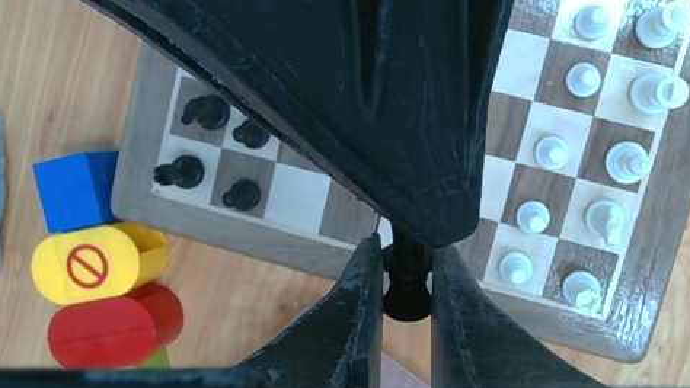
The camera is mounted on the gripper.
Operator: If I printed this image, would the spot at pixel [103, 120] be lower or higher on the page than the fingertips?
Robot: In the image, the spot at pixel [103, 120] appears higher than the fingertips.
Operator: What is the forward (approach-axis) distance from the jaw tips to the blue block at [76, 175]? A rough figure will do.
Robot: Looks like 0.13 meters.
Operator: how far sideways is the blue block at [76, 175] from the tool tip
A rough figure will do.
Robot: Looks like 0.18 meters to the left.
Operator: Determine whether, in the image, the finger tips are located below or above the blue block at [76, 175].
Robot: The finger tips appear below the blue block at [76, 175] in the image.
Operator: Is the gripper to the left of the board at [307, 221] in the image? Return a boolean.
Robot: false
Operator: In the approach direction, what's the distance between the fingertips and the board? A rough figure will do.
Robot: I'd say 0.11 meters.
